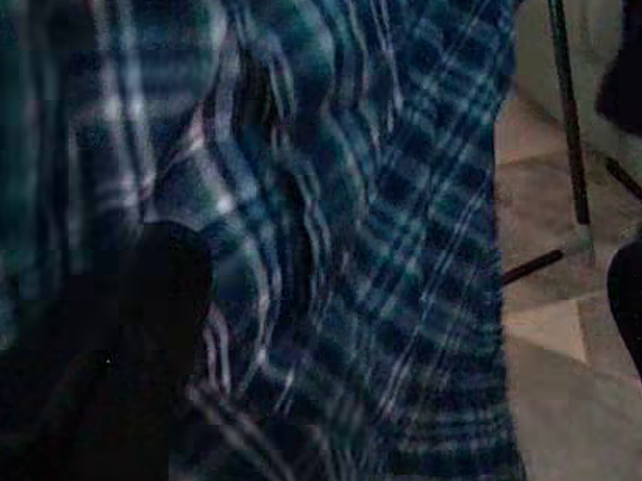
how far away is the blue checked cloth at [339, 163] from the camera in this shot
(a) 0.096 m
(b) 0.150 m
(c) 0.061 m
(d) 0.235 m
=> (b)
how far away is point [244, 172] from the camera in this shot
(a) 0.083 m
(b) 0.185 m
(c) 0.277 m
(d) 0.124 m
=> (d)
how far away is the plaid shirt at [308, 163] from the camera in this shot
(a) 0.043 m
(b) 0.064 m
(c) 0.142 m
(d) 0.095 m
=> (c)
how far away is point [294, 333] from the camera in this shot
(a) 0.139 m
(b) 0.230 m
(c) 0.380 m
(d) 0.084 m
=> (a)
how far away is point [264, 277] from the camera in this shot
(a) 0.294 m
(b) 0.193 m
(c) 0.127 m
=> (c)
how far away is point [263, 350] from the camera in this shot
(a) 0.027 m
(b) 0.279 m
(c) 0.059 m
(d) 0.128 m
=> (d)
I want to know how far point [130, 50] is from the camera.
(a) 0.100 m
(b) 0.180 m
=> (a)
Point [186, 324] — depth?
(a) 0.258 m
(b) 0.182 m
(c) 0.128 m
(d) 0.091 m
=> (d)
